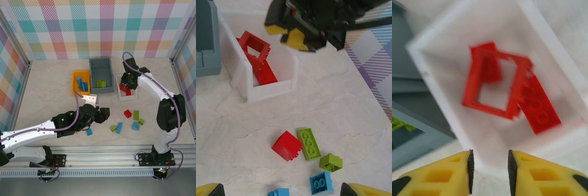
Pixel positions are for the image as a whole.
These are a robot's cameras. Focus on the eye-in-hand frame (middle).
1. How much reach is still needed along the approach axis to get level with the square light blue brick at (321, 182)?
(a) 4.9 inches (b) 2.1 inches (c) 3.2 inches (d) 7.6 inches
d
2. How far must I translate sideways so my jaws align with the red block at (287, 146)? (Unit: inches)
0.4 inches right
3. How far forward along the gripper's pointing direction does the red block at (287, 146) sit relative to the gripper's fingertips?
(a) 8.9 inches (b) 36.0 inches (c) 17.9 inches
a
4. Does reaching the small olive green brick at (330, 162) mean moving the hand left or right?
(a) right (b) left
a
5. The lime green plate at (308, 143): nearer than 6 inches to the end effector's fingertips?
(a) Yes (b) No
b
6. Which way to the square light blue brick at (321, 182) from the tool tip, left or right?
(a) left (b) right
b
